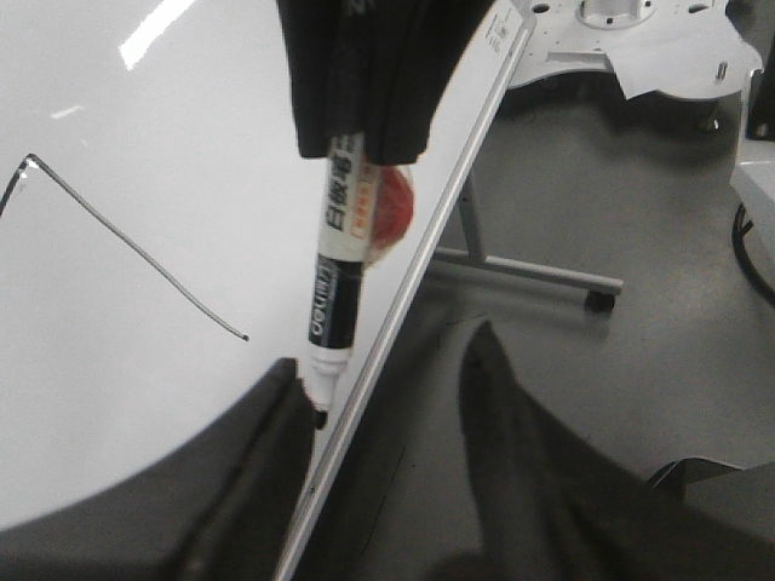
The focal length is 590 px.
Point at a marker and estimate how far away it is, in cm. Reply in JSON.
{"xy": [354, 176], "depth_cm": 15.3}
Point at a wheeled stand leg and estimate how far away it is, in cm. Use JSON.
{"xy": [603, 289], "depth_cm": 128.9}
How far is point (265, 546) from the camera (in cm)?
9.2
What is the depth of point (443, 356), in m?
1.349
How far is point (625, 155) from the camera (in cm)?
162.1
